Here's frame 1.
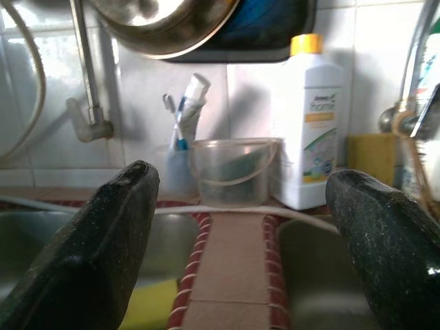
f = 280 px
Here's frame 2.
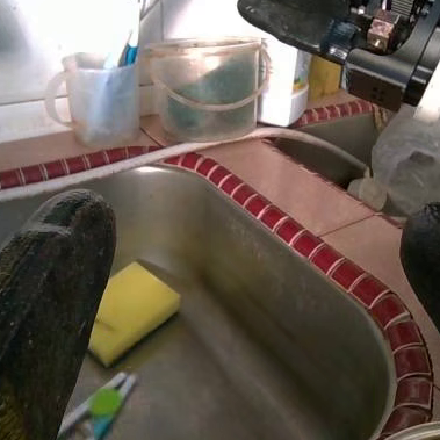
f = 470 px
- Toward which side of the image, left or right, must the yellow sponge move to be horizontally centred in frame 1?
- Right.
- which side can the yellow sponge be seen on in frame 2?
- Left.
